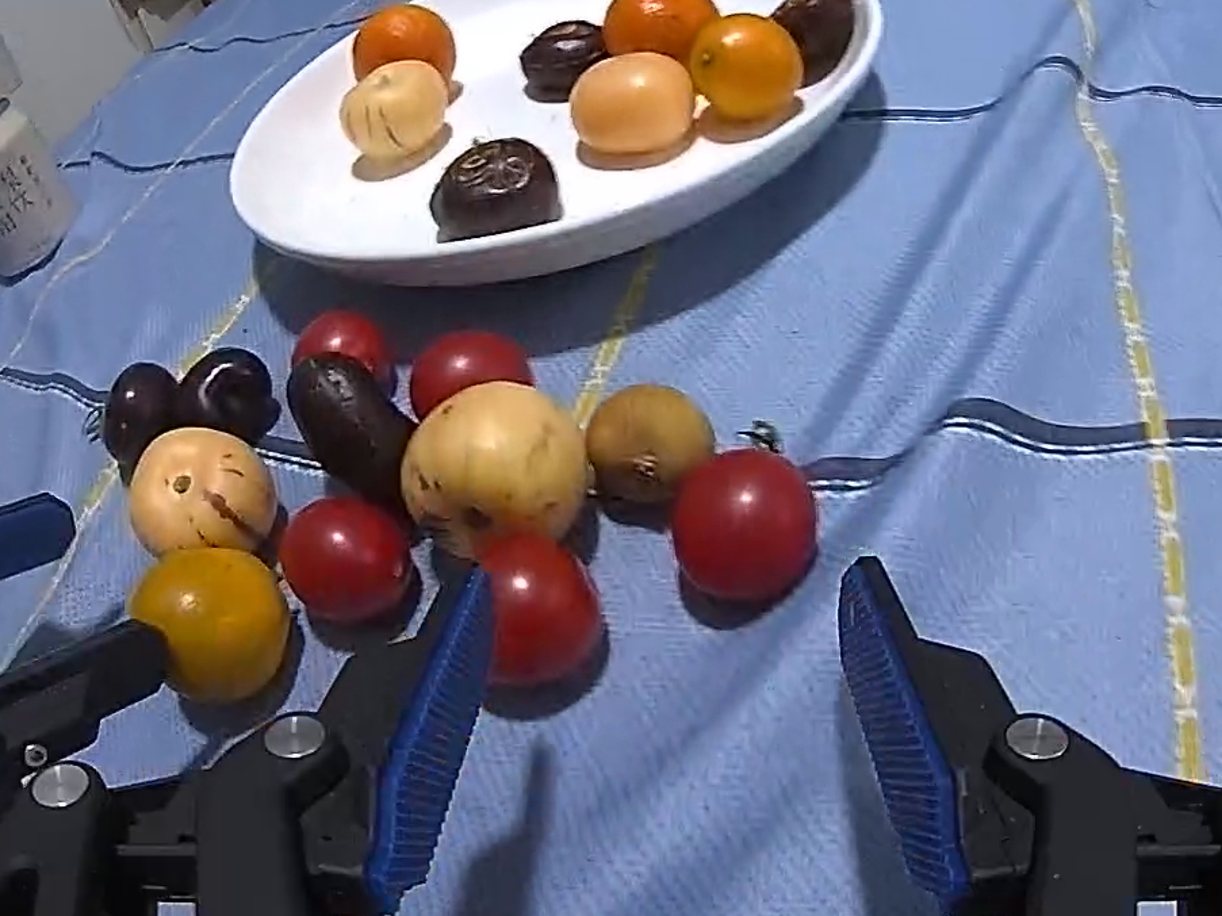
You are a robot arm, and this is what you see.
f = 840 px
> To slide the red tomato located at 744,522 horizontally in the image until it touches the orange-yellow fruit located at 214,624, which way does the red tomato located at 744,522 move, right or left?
left
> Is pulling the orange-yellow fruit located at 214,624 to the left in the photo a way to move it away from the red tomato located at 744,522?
yes
